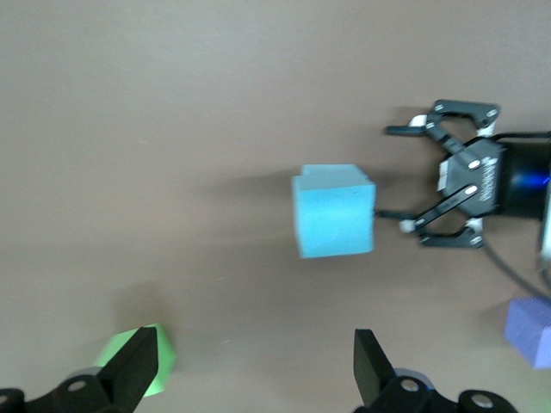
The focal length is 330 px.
Comparing how far point x=184, y=392 and point x=162, y=243 are from the camera, the nearer is point x=162, y=243.
Point x=460, y=86 and point x=407, y=311 differ in depth, and the closer of them is point x=460, y=86.
The depth of point x=71, y=228 is 0.395 meters.
Straight-line distance, point x=407, y=311 to point x=394, y=252: 0.095 meters.
Of point x=394, y=252 and point x=277, y=92, the more distant from the viewpoint is point x=394, y=252.
The segment joining point x=162, y=243 and point x=460, y=86 has a length of 0.387 meters.
